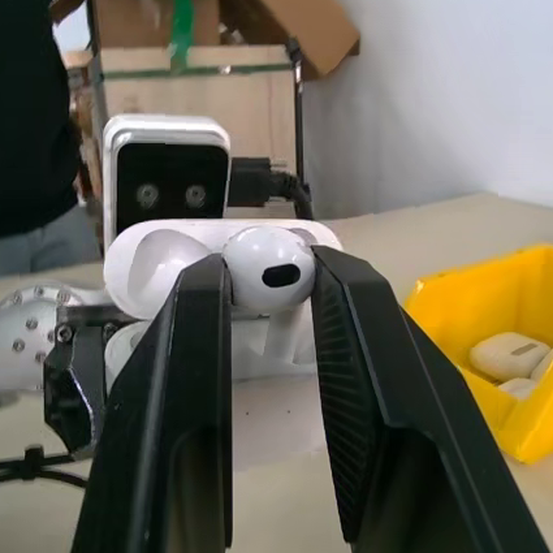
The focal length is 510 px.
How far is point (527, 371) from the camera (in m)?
0.373
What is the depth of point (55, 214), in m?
0.930
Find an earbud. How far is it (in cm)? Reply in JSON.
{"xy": [269, 262], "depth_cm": 9.5}
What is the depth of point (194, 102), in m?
1.039
